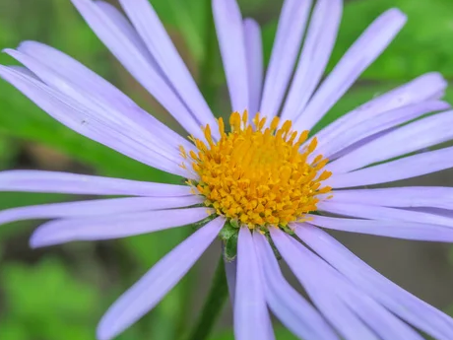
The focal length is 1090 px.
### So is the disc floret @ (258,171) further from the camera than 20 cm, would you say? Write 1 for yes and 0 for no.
0

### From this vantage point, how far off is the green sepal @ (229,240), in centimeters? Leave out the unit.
9.2

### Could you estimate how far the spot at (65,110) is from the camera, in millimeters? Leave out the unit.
90

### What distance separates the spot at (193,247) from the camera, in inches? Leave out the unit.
3.4

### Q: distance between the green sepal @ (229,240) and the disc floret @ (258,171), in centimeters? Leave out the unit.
1.0

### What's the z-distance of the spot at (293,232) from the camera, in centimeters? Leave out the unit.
9.6

